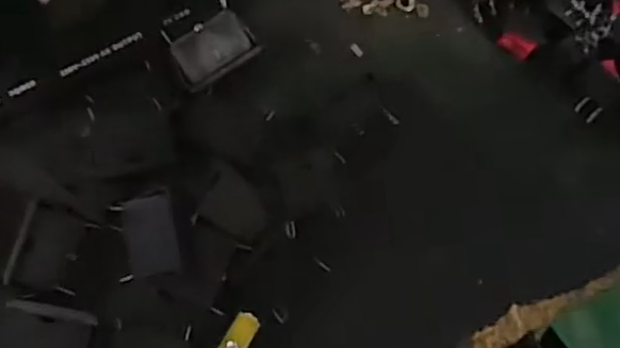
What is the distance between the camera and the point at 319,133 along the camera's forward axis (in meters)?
0.29

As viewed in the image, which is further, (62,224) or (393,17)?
(393,17)

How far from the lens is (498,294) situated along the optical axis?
11.63 inches

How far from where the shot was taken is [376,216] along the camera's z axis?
0.950 feet

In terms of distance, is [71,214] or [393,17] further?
[393,17]

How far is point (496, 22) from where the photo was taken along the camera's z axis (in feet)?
0.99

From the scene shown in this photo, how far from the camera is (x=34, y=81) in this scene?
0.933 feet

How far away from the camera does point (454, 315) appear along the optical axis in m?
0.29

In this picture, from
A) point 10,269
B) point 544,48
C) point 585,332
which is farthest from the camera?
point 585,332

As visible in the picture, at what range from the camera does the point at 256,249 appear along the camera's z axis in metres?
0.28

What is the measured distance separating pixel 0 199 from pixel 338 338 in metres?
0.15

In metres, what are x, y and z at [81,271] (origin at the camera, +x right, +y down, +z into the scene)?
(-0.094, 0.040, 0.278)

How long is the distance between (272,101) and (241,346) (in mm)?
103

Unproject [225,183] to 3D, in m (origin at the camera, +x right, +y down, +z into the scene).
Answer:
(-0.034, 0.004, 0.270)

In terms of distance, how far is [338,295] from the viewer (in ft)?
0.95

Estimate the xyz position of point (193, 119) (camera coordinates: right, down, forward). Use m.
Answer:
(-0.049, -0.023, 0.284)

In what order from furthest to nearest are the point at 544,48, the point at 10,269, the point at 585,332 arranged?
the point at 585,332 → the point at 544,48 → the point at 10,269

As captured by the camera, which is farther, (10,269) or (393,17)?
(393,17)

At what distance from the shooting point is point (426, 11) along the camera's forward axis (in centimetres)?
30.9

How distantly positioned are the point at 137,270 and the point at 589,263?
0.628 ft

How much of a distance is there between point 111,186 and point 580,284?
203 millimetres

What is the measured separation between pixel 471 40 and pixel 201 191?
138mm

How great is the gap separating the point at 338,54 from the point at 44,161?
13.3 cm
